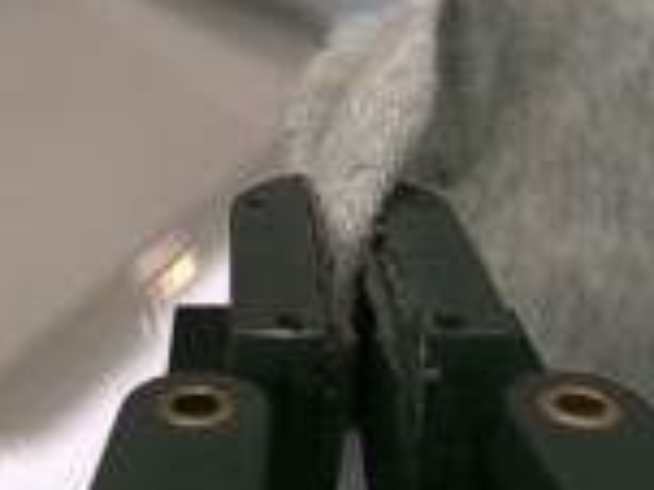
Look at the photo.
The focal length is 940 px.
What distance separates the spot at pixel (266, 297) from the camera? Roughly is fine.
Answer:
approximately 0.08 metres
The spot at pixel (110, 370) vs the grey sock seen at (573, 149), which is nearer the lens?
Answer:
the grey sock seen at (573, 149)
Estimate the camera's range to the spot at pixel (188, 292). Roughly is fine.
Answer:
approximately 0.22 metres
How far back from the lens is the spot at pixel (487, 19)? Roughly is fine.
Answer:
approximately 0.11 metres
